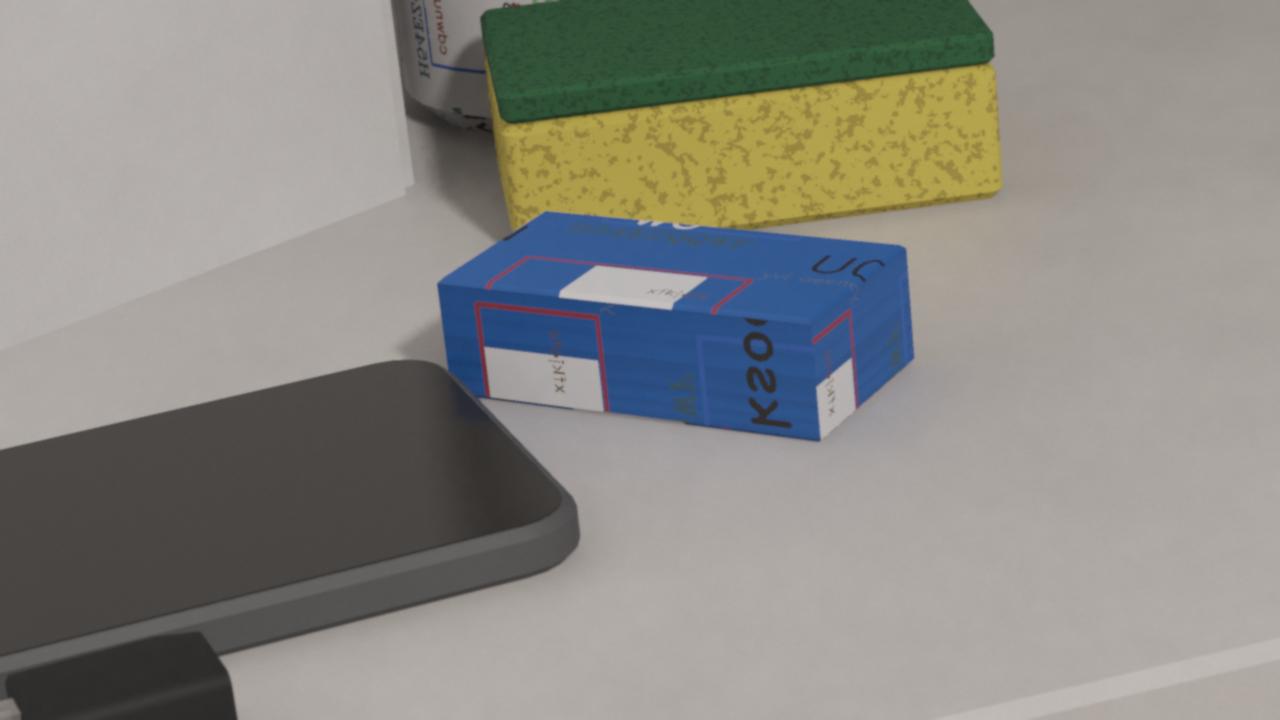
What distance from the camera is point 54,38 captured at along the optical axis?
57.4 cm

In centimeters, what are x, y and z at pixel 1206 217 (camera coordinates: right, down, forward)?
(10.0, -2.5, 58.1)

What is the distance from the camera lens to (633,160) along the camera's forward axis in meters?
0.590

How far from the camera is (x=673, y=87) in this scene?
586 mm

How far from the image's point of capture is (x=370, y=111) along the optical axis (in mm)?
627

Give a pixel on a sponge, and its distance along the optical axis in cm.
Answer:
[741,108], 58.8 cm

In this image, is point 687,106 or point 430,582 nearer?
point 430,582

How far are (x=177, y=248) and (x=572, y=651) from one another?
7.12 inches

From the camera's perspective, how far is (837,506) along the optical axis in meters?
0.484

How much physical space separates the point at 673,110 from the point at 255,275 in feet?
0.273

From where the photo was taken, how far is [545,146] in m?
0.587

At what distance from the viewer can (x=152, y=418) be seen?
520mm

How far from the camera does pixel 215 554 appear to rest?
0.470m

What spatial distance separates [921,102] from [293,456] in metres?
0.151

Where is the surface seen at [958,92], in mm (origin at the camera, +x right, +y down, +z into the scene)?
(57, -48, 591)

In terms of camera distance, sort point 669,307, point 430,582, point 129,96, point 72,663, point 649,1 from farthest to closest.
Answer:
point 649,1 → point 129,96 → point 669,307 → point 430,582 → point 72,663

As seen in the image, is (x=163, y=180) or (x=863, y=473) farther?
(x=163, y=180)

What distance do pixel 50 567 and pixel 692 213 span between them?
0.541 ft
